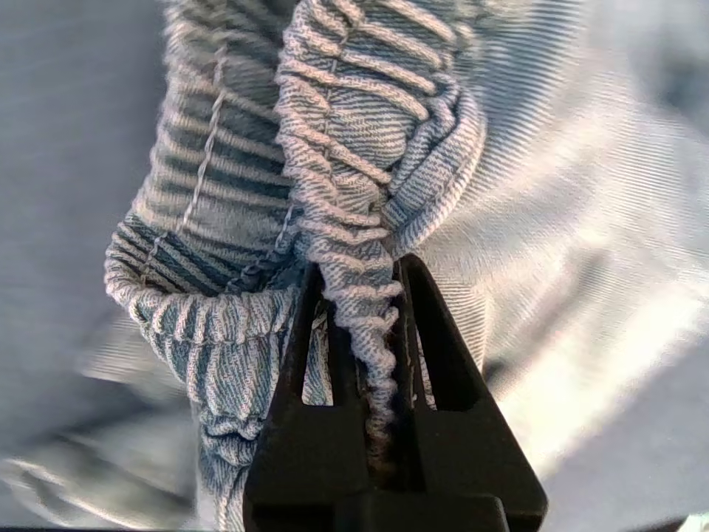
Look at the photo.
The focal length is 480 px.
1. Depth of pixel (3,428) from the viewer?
6.2 inches
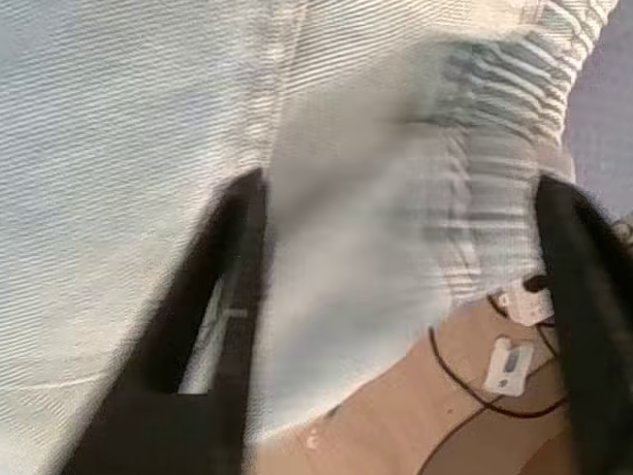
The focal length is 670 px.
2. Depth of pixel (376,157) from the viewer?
7.5 inches
